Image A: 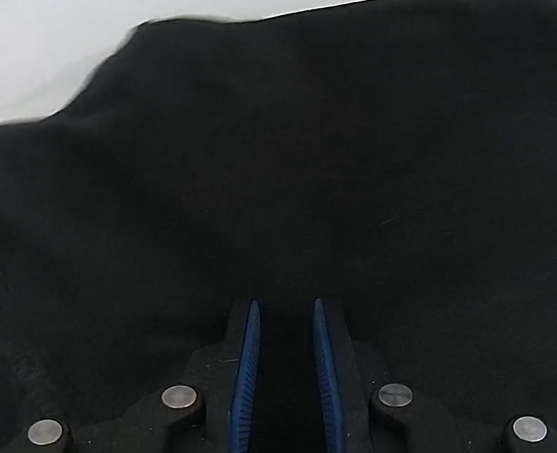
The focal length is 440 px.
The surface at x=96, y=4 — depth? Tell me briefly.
Roughly 0.202 m from the viewpoint.
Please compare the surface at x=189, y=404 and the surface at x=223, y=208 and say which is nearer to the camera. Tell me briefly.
The surface at x=189, y=404, I think.
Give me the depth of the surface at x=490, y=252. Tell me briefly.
Around 0.126 m.
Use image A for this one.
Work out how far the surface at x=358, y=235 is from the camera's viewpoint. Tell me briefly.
0.132 m from the camera.
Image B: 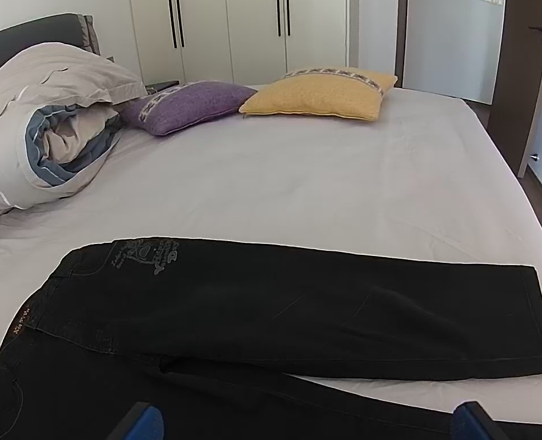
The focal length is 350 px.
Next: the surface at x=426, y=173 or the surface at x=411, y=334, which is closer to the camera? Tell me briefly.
The surface at x=411, y=334 is closer to the camera.
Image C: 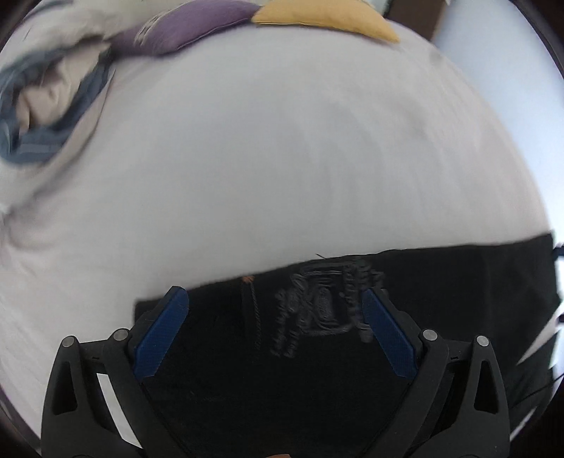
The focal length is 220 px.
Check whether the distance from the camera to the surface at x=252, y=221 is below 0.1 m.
Nope.
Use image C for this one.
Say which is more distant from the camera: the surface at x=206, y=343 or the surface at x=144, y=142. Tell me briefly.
I'd go with the surface at x=144, y=142.
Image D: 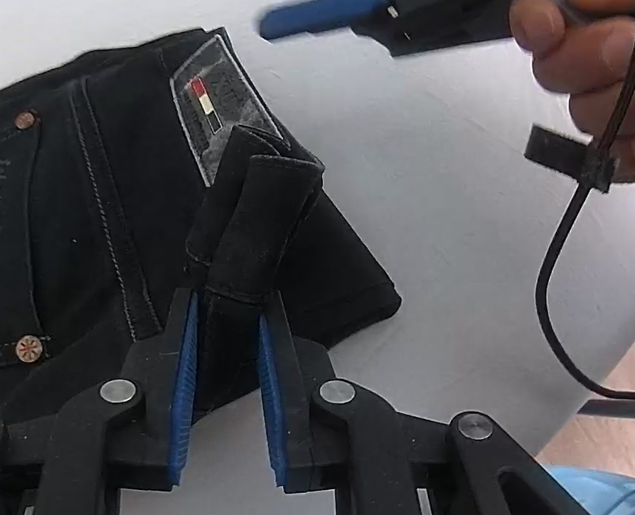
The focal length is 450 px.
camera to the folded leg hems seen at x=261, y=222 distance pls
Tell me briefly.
The depth is 0.116 m.
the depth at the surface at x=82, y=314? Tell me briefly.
About 0.144 m.
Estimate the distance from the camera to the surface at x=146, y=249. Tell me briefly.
Estimated at 0.158 m.
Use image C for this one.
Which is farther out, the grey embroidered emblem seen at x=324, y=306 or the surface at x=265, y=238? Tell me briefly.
The surface at x=265, y=238, by depth.
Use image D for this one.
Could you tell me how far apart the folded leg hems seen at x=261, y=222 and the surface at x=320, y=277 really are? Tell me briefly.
0.063 m or so.
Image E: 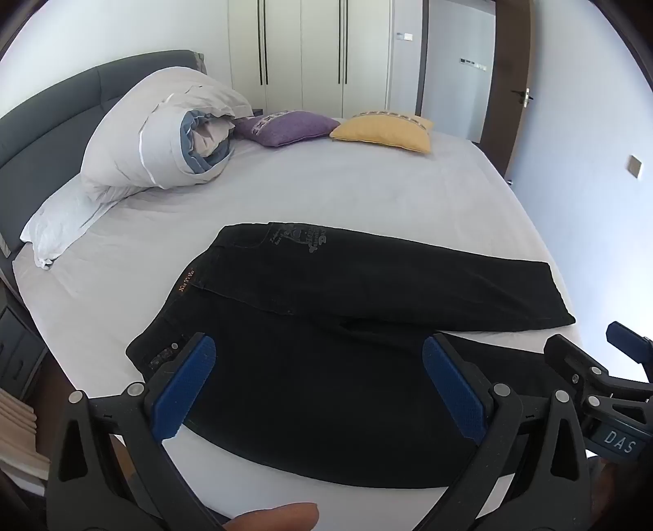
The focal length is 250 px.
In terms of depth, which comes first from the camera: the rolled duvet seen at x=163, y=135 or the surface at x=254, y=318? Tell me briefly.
The surface at x=254, y=318 is nearer the lens.
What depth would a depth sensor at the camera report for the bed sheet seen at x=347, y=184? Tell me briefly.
I'd estimate 0.659 m.
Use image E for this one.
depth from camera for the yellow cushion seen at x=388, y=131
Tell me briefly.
About 0.845 m from the camera.
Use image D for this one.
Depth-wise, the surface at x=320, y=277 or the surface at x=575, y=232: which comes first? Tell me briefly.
The surface at x=320, y=277 is closer to the camera.
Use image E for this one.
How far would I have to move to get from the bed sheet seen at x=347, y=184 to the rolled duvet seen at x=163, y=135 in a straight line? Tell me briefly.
approx 0.516 m
